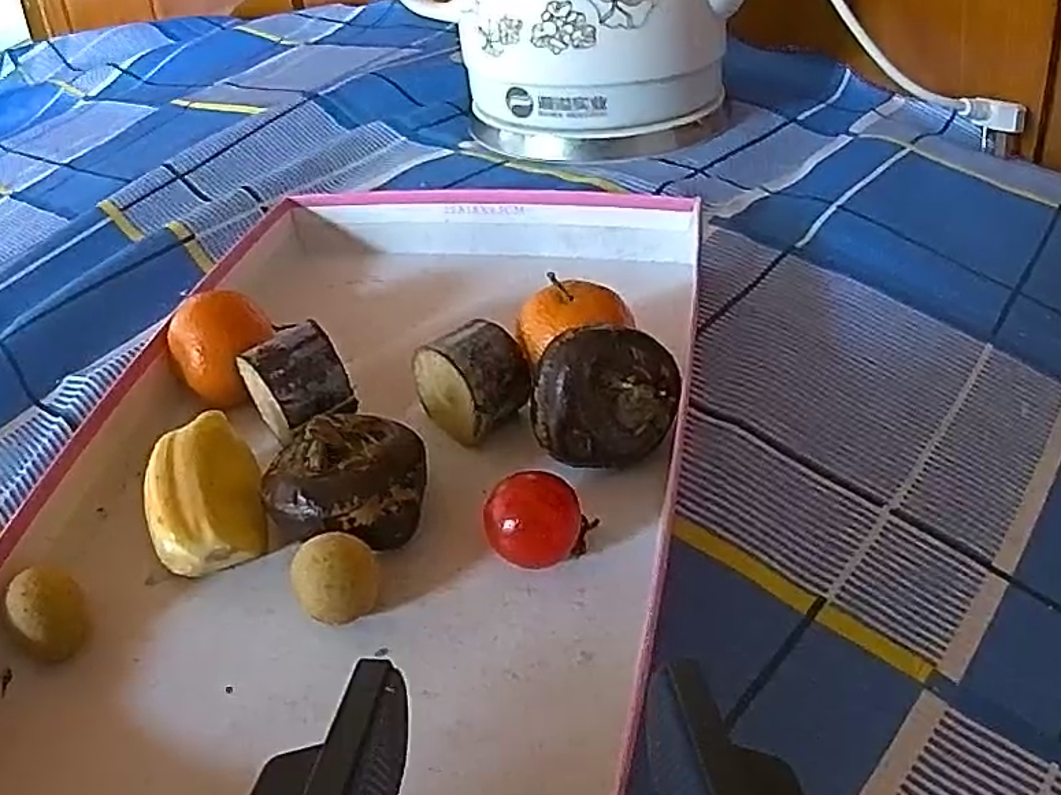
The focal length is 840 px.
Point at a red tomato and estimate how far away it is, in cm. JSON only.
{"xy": [531, 517], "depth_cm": 21.8}
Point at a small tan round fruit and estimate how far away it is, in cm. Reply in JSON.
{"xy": [334, 574], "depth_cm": 21.1}
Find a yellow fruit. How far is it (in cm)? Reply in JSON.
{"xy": [204, 480], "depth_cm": 23.3}
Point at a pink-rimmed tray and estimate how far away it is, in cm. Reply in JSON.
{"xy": [52, 777], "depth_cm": 19.0}
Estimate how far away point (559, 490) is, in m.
0.222
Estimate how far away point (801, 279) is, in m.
0.328
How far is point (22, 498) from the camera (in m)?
0.249
